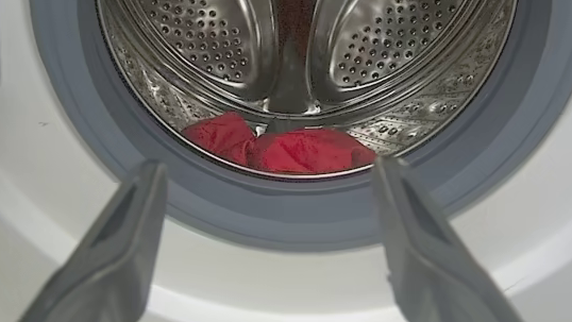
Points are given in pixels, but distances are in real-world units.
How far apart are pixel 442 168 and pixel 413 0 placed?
38.4 centimetres

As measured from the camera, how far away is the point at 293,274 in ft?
1.413

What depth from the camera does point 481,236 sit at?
40.1 cm

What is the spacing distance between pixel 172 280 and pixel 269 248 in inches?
3.47

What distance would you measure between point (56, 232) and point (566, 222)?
15.13 inches

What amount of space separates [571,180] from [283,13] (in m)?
0.449

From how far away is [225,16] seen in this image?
0.715m

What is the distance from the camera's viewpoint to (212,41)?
0.738 meters

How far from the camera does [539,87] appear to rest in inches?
13.10

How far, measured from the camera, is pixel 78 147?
36.9cm

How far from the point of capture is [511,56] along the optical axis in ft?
1.197

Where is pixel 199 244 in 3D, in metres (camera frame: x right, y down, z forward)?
(-0.069, 0.066, 0.416)

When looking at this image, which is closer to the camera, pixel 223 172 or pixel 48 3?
pixel 48 3

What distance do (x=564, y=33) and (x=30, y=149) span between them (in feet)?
1.187

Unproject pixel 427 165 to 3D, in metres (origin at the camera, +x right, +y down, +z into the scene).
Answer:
(0.112, 0.003, 0.414)

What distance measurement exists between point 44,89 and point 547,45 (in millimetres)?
324

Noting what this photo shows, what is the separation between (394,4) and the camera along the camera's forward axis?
2.299 ft

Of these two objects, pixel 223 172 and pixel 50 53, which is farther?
pixel 223 172

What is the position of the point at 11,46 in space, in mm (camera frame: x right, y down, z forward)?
(-176, -74, 329)

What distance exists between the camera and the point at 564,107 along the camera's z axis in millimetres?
343
